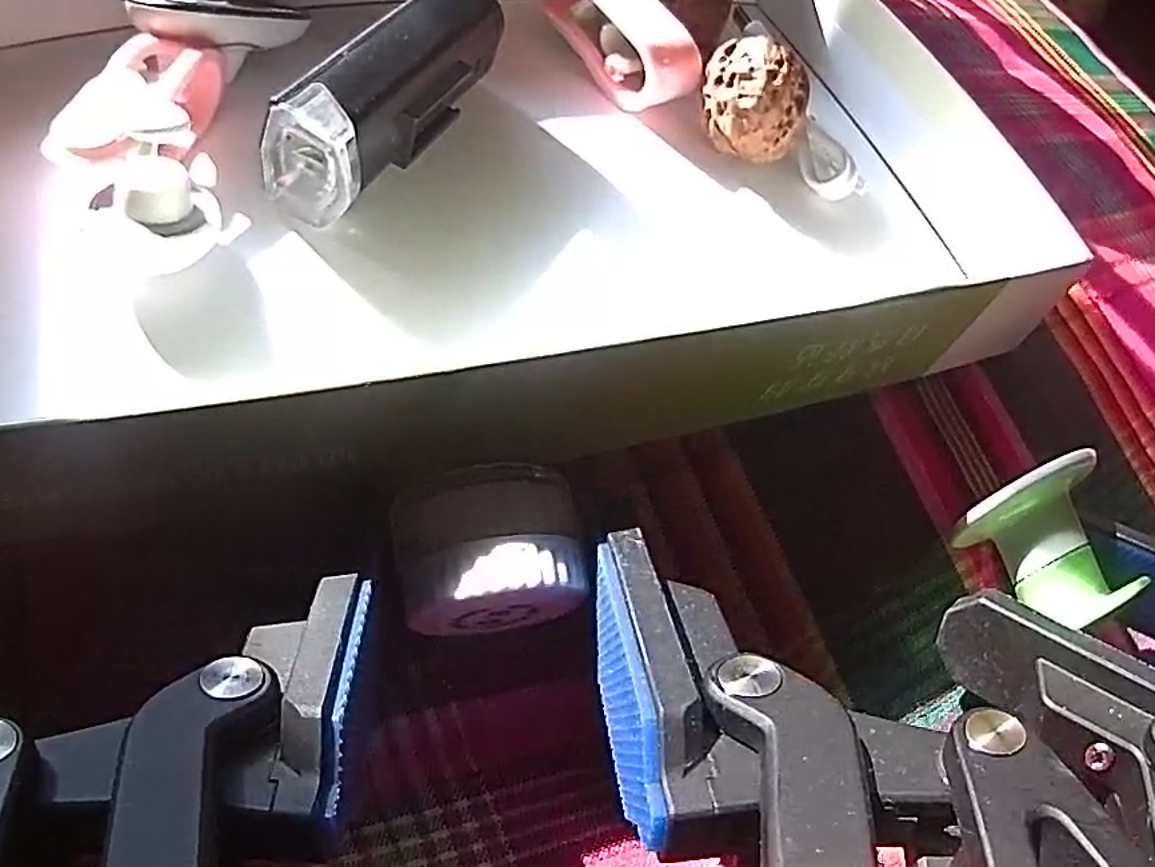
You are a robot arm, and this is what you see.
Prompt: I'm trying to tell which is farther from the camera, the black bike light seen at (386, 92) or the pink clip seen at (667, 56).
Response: The pink clip.

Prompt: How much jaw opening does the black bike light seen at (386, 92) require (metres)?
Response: 0.027 m.

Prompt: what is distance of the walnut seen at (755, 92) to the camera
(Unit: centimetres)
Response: 17.8 cm.

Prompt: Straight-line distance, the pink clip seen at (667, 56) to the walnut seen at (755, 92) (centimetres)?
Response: 2.5 cm.

